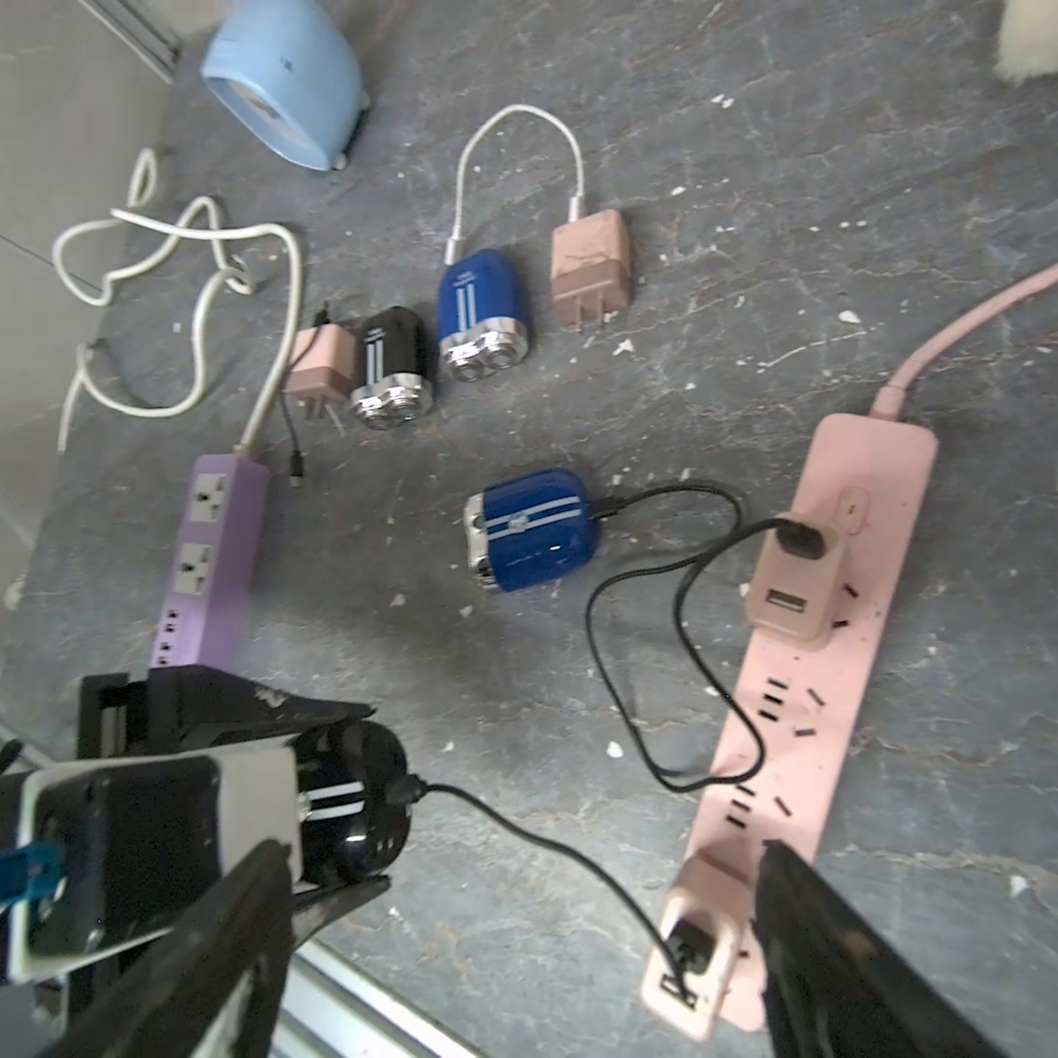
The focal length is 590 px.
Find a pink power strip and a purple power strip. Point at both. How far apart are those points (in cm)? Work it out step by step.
Pink power strip: at (870, 457), depth ≈ 24.5 cm
Purple power strip: at (200, 629), depth ≈ 40.9 cm
Gap in the image plane ≈ 38.0 cm
Depth gap = 40.9 − 24.5 = 16.4 cm
Straight-line distance = √(gap in the image plane² + depth gap²) = √(38.0² + 16.4²) = 41.4 cm
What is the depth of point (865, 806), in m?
0.246
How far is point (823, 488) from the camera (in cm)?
25.2
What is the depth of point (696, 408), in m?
0.314
